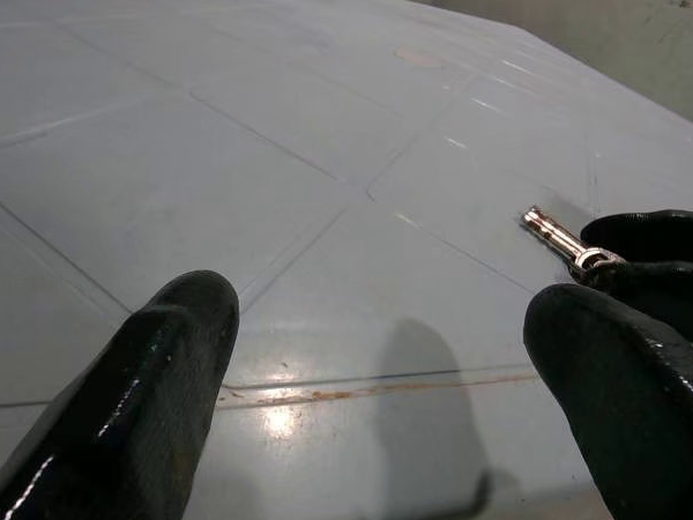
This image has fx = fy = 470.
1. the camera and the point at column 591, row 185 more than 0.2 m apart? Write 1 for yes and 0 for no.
1
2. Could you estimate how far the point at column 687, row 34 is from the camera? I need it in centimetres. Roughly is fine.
85 cm
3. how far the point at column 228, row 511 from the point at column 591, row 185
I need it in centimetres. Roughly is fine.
28 cm
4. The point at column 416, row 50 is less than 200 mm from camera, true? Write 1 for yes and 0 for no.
0
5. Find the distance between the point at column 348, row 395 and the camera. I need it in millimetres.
118 mm
